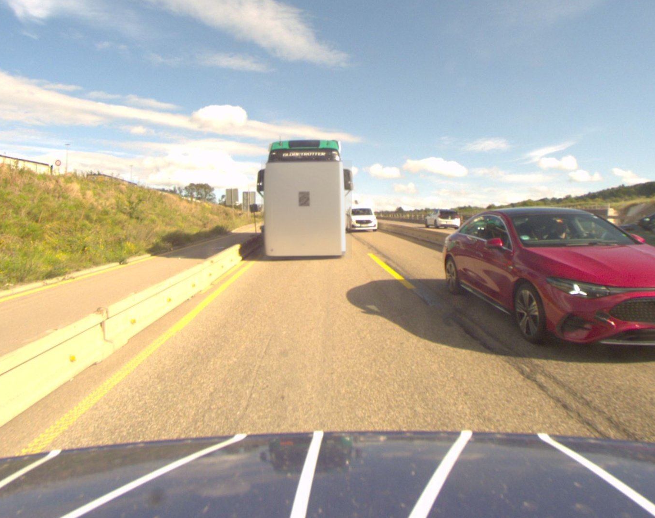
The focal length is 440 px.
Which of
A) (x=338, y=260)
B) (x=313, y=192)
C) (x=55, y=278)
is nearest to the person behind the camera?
(x=55, y=278)

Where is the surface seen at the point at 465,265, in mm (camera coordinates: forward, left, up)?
(6792, -2110, -77)

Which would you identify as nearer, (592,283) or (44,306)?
(592,283)

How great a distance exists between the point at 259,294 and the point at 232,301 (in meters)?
0.75

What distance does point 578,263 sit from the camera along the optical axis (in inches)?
215

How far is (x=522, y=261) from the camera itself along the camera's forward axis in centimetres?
571

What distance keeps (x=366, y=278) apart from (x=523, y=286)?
205 inches

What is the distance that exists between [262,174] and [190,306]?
632 cm

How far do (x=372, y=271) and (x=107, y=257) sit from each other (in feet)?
28.4

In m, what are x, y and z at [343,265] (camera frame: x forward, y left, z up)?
(12.76, -0.45, -0.16)

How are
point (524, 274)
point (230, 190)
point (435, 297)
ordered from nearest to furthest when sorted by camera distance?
point (524, 274), point (435, 297), point (230, 190)

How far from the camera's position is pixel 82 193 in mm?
24153

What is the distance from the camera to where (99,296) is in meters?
9.11

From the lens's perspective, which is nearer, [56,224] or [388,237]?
[56,224]

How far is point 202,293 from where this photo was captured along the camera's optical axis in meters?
8.65

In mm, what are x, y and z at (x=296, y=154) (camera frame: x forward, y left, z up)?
(12702, 912, 3114)

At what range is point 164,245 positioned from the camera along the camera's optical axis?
59.8 ft

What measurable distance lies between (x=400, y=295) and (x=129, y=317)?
4823 millimetres

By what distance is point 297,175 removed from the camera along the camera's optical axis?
47.9ft

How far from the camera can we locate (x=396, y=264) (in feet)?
41.4

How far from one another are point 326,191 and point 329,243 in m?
1.75

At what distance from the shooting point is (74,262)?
42.1ft
